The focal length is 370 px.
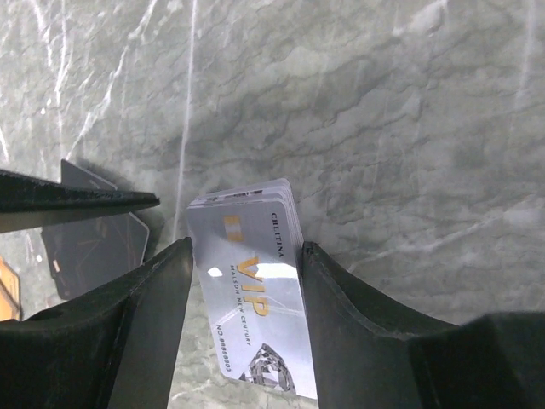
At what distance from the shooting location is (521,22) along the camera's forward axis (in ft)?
0.333

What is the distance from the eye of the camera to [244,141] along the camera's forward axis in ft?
0.517

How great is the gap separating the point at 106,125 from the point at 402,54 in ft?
0.521

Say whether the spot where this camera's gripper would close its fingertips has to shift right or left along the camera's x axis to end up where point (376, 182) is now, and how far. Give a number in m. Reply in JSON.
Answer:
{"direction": "right", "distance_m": 0.048}

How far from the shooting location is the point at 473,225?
120 mm

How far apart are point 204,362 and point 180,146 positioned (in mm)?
121

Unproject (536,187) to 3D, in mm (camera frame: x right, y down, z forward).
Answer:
(77, -5, 109)

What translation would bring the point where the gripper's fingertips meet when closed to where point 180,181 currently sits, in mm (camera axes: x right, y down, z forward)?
(-36, -30, 34)

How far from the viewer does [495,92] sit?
0.108 metres

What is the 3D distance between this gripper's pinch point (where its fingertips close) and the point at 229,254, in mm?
12

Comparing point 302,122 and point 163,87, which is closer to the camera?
point 302,122

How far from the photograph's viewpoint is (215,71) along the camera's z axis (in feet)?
0.513

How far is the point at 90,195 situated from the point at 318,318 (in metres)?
0.099

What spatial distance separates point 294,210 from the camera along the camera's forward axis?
149 millimetres

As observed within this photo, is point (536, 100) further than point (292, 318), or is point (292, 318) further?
point (292, 318)

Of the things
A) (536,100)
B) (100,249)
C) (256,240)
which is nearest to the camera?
(536,100)

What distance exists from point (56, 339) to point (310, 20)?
12.4 cm

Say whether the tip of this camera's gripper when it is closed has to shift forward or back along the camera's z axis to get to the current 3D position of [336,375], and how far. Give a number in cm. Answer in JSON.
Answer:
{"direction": "back", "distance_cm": 6.5}

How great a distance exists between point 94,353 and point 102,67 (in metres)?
0.175

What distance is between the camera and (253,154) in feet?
0.515

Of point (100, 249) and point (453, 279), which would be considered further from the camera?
point (100, 249)

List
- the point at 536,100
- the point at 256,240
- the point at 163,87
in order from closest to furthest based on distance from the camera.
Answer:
the point at 536,100 < the point at 256,240 < the point at 163,87

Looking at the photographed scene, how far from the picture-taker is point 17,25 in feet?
0.743

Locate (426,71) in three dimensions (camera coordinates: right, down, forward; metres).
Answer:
(0.048, -0.042, 0.116)

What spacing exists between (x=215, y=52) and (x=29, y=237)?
234 millimetres

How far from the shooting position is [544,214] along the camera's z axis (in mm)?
109

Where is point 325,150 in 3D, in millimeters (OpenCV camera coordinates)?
(20, -20, 140)
